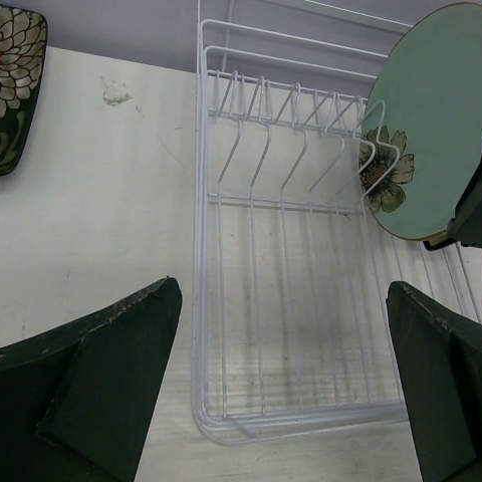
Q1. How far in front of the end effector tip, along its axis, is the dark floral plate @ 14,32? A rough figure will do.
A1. 302 mm

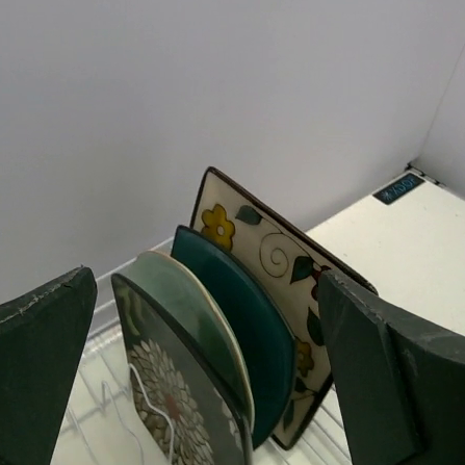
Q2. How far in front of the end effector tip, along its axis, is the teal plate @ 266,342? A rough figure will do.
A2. 55 mm

